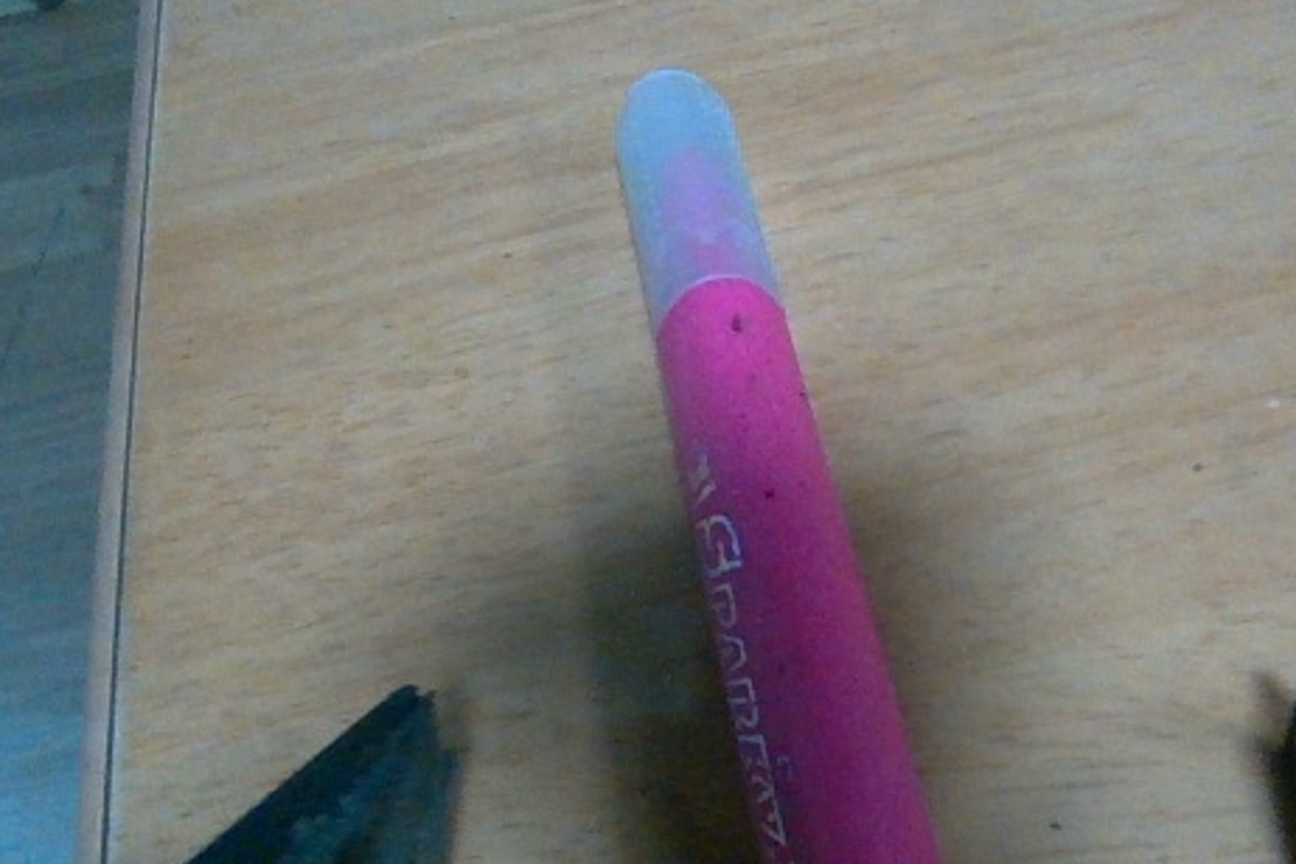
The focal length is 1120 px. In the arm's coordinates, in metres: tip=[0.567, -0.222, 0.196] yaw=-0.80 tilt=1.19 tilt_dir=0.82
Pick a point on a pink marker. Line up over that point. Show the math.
Pink marker: at (784, 666)
Where the gripper would land: (837, 751)
Error right in the image ≈ -0.004 m
Error up in the image ≈ 0.006 m
Image right, in the arm's axes = (cos(yaw), sin(yaw)) = (cos(-0.80), sin(-0.80)) = (0.697, -0.717)
Image up, in the arm's axes = (-sin(yaw), cos(yaw)) = (0.717, 0.697)
Move = error right × image right + error up × image up = -0.004 × (0.697, -0.717) + 0.006 × (0.717, 0.697) = (0.002, 0.007) m
Goal = tip + move = (0.567, -0.222) + (0.002, 0.007) = (0.569, -0.215) m
Distance to move = √(0.002² + 0.007²) = 0.007 m
Lined up already (within 0.02 m)? 0.007 < 0.02, so yes
